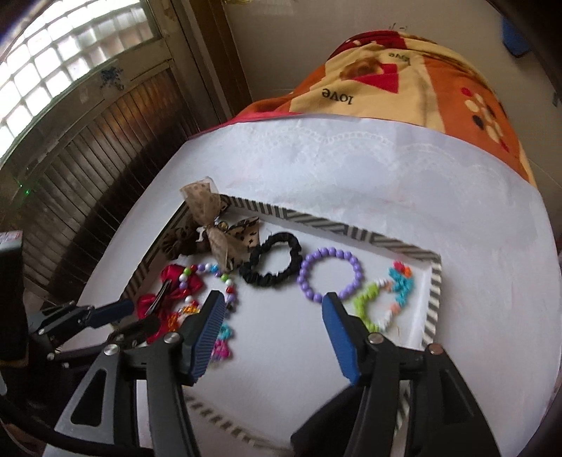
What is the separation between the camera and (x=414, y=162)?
0.743ft

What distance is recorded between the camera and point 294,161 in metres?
0.293

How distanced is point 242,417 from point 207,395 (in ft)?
0.147

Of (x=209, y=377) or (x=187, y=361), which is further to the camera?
(x=209, y=377)

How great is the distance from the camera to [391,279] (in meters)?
0.203

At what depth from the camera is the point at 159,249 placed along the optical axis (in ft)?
0.866

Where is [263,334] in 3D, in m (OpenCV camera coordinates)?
(-0.008, 0.095, 0.204)

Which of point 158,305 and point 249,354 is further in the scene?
point 158,305

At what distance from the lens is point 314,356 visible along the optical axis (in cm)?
18.3

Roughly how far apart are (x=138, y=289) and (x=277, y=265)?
7.34 inches

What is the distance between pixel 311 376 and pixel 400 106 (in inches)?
15.03

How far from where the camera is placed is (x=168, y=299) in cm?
23.2

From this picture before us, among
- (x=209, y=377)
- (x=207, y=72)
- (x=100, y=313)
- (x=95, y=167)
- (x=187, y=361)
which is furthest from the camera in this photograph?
(x=207, y=72)

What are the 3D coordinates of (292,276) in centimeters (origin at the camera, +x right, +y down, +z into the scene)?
(2.3, 3.9, 23.2)

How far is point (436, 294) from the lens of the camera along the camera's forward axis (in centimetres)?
15.4

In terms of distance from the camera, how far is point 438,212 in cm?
21.2

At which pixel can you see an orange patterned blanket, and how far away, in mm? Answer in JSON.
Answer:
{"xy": [404, 88], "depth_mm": 244}

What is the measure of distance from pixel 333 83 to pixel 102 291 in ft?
1.744
